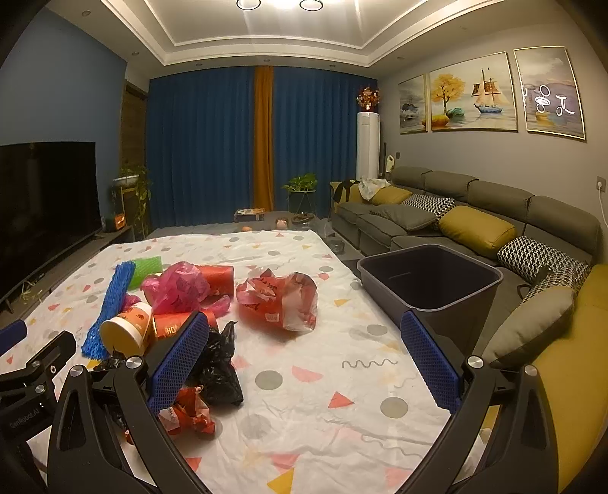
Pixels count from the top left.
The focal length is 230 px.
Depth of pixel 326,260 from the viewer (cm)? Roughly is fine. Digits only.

56

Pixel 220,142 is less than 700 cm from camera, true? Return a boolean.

True

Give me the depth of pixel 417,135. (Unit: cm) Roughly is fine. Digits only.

239

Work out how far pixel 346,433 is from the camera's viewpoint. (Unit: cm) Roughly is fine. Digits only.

18

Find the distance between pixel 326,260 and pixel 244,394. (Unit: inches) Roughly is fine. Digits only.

15

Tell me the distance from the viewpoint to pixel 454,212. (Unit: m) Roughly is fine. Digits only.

1.56

